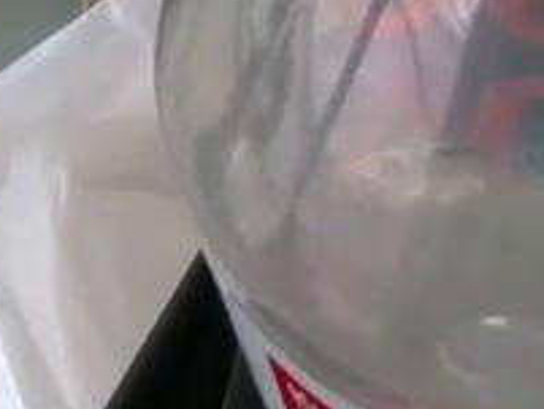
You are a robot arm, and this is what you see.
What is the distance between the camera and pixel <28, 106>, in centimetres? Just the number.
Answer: 20.7
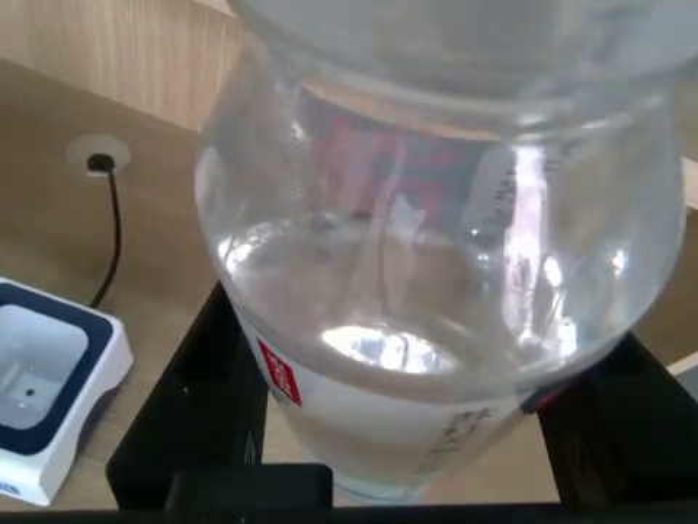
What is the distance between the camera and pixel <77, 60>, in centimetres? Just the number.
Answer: 48.4
